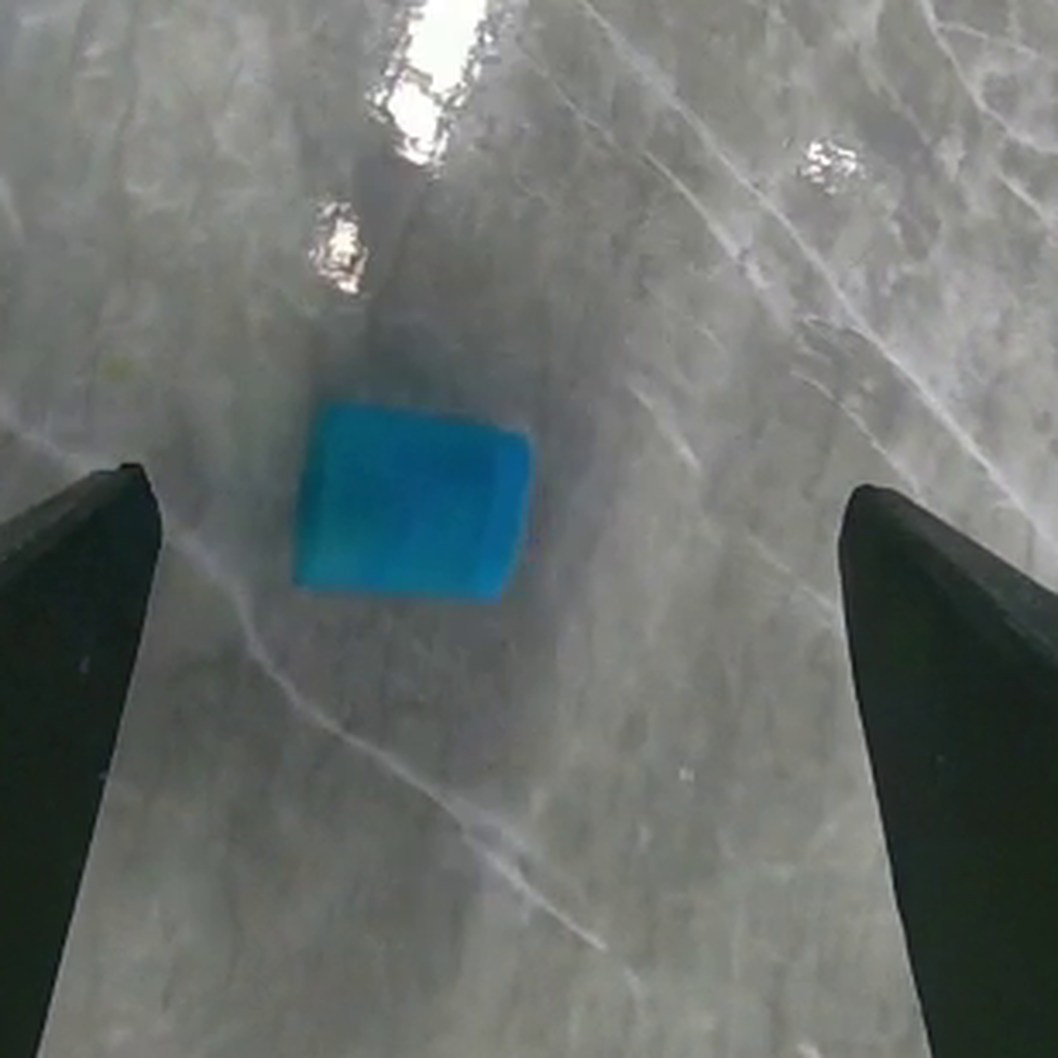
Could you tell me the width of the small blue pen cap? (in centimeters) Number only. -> 3.3
